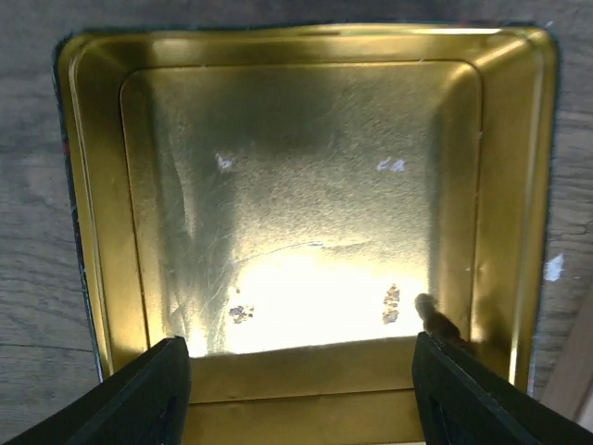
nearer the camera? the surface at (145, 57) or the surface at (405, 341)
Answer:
surface at (145, 57)
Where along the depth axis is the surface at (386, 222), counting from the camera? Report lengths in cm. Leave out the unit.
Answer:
18.5
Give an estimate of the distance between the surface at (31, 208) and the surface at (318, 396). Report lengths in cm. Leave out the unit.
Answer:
17.6
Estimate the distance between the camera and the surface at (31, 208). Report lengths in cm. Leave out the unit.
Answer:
17.4
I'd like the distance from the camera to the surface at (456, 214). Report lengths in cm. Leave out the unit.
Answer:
18.5
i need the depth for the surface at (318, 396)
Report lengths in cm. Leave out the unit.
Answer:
19.9
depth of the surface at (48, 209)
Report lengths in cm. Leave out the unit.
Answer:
17.5
